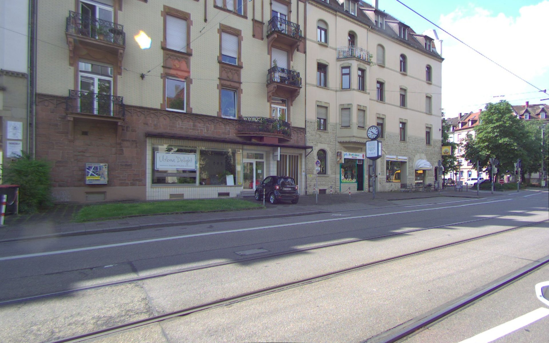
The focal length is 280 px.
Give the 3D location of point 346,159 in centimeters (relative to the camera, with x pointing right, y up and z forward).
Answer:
(693, 139, 2781)

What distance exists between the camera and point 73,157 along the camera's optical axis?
14.0 metres

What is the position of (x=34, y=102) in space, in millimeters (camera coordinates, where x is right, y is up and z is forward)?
(-11316, 3184, 13165)

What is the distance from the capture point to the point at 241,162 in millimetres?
19525

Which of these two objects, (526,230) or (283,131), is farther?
(283,131)

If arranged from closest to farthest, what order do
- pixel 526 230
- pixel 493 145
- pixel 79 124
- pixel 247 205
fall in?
pixel 526 230, pixel 247 205, pixel 79 124, pixel 493 145

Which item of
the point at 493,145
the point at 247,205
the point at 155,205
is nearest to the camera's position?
the point at 155,205

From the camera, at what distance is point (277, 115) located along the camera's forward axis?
21047 mm

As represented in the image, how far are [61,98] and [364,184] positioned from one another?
22806 mm

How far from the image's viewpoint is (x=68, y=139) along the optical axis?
13.9m

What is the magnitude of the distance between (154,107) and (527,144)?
183 feet

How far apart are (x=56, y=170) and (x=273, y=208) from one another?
10650mm

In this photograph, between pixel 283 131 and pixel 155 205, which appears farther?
pixel 283 131

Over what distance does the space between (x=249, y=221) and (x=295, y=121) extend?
13.5 metres

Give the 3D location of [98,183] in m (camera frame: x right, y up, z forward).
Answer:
(-9.20, -0.47, 14.55)

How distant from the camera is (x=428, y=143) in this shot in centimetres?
3256

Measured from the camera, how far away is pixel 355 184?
26.0 metres

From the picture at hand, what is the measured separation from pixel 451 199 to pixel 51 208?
79.4 ft

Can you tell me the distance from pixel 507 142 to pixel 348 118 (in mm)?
33886

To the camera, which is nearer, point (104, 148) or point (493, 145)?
point (104, 148)

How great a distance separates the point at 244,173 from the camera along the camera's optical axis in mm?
23598

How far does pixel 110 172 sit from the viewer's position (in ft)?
48.8

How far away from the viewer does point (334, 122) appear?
78.8 ft
